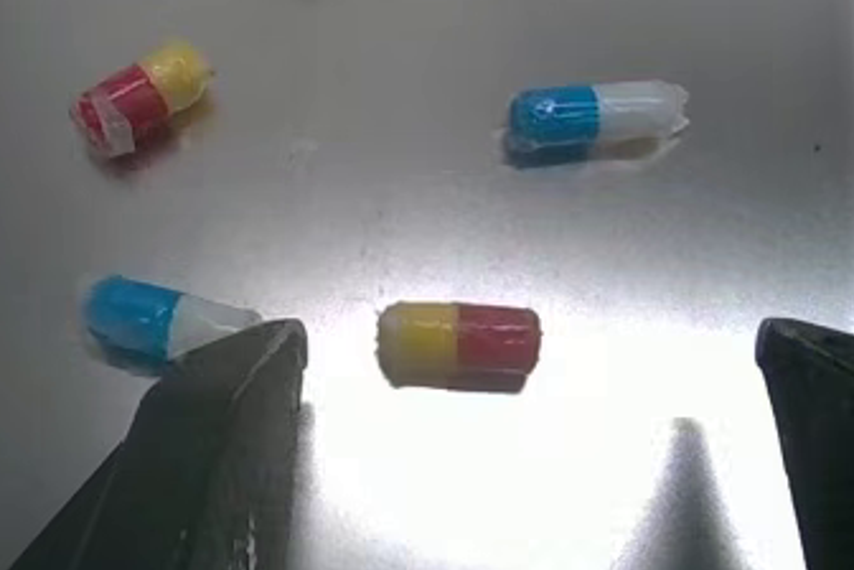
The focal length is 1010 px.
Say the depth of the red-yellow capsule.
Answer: approximately 11.2 cm
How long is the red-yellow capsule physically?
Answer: approximately 1.8 cm
